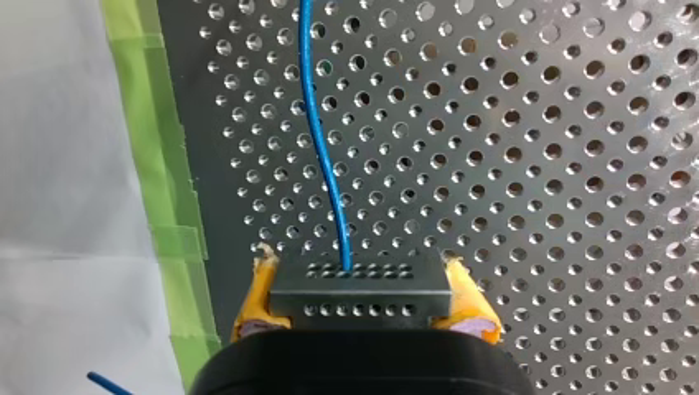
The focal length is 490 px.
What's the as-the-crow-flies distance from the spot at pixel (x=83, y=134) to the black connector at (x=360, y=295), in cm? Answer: I'd say 31.9 centimetres.
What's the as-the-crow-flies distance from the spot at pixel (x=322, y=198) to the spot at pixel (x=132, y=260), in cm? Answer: I'd say 16.7 centimetres.
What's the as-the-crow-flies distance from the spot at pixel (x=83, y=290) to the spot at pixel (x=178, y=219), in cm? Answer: I'd say 12.9 centimetres.
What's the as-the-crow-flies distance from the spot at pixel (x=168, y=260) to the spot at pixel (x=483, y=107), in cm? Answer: I'd say 24.4 centimetres.
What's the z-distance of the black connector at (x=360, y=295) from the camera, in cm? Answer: Estimated at 10.8 centimetres.
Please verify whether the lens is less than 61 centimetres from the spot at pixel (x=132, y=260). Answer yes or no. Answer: yes
